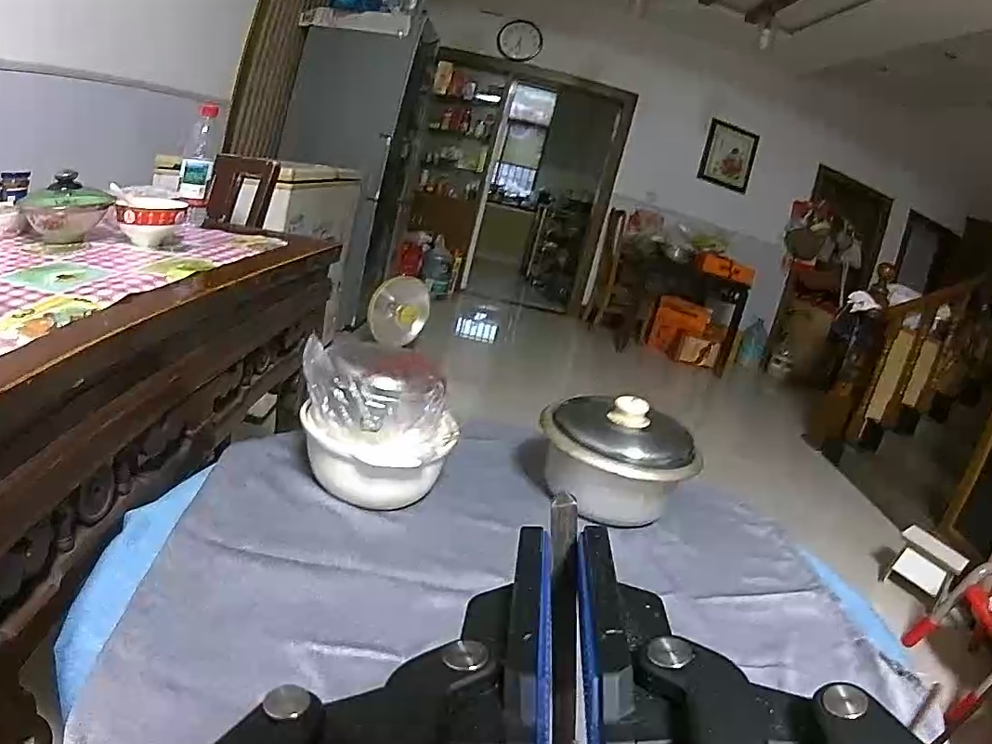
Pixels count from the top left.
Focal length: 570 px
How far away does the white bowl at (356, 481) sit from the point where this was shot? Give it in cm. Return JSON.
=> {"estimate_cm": 58.0}
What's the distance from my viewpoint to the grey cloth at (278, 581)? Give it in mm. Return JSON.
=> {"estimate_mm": 456}
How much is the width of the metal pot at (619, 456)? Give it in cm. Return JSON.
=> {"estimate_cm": 20.0}
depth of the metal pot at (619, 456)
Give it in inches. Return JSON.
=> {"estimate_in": 26.7}
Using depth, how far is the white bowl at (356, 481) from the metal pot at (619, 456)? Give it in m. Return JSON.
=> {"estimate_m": 0.305}
